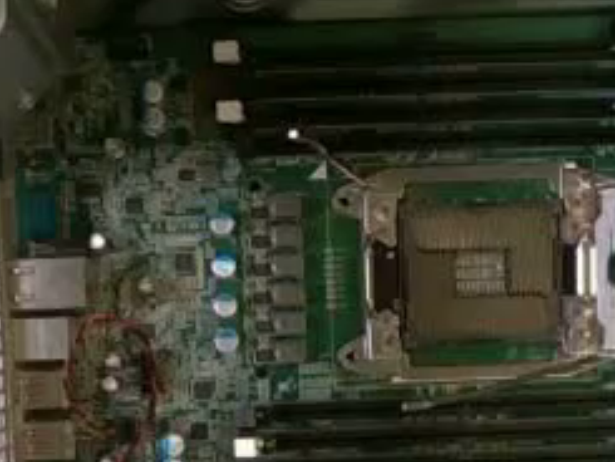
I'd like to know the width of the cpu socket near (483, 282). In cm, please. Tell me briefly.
Something like 8.3 centimeters.
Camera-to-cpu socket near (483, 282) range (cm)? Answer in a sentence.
The camera is 35.5 centimeters from the cpu socket near (483, 282).
